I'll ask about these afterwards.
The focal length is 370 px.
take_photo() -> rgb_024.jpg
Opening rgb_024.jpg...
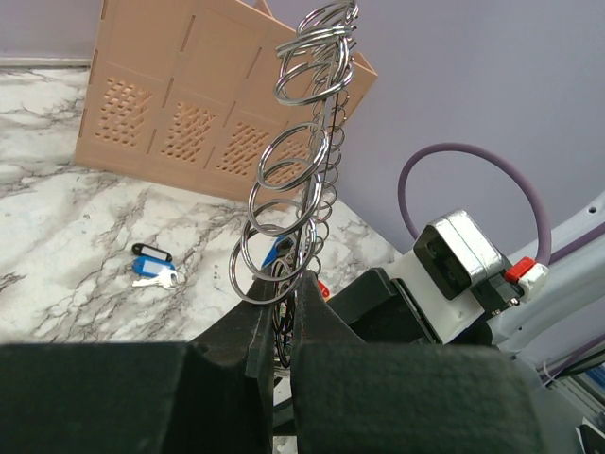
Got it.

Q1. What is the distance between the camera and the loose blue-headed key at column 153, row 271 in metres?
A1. 0.434 m

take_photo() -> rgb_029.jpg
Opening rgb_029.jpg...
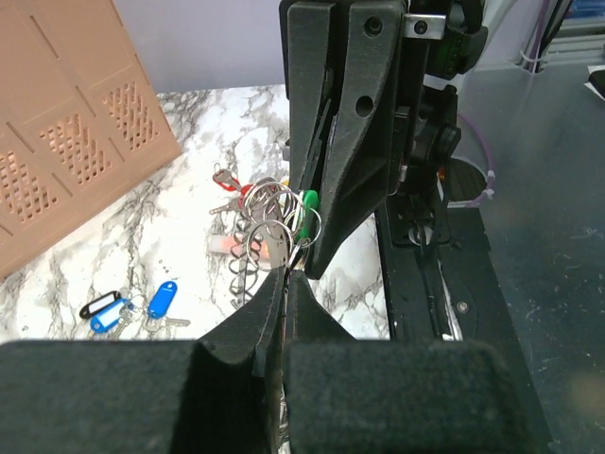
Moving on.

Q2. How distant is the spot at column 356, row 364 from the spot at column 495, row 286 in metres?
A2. 0.432 m

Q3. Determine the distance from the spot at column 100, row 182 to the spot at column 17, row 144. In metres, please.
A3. 0.109 m

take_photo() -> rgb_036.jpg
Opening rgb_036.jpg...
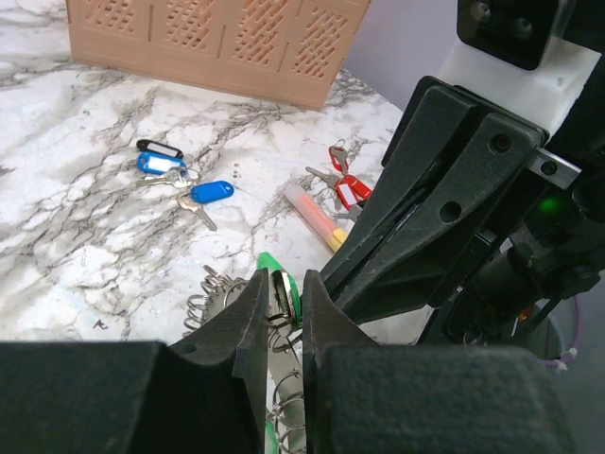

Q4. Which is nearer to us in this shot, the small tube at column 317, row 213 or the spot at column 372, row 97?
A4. The small tube at column 317, row 213

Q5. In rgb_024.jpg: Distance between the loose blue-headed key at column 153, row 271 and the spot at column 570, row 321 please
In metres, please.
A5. 0.721 m

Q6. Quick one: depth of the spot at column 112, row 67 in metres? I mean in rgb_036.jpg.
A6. 0.446 m

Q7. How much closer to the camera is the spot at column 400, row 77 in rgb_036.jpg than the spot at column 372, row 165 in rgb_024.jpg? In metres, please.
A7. 0.102 m

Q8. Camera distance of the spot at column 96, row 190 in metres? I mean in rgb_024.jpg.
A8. 0.475 m

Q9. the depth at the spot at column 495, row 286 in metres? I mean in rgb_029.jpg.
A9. 0.409 m

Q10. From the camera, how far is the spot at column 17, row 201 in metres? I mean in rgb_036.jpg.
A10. 0.307 m

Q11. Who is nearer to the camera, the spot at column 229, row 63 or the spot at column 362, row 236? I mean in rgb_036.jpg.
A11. The spot at column 362, row 236

